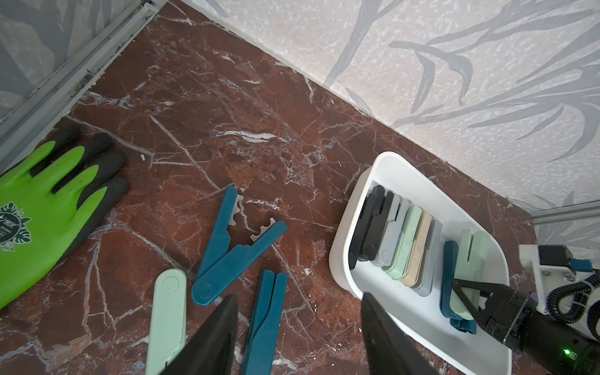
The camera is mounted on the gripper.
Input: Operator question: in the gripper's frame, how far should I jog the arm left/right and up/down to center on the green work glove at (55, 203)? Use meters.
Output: Left: 0.26 m, down: 0.03 m.
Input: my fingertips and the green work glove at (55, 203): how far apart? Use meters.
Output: 0.29 m.
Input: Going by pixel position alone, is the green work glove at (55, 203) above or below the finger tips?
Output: Above.
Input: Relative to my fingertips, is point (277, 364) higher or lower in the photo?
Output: Lower.
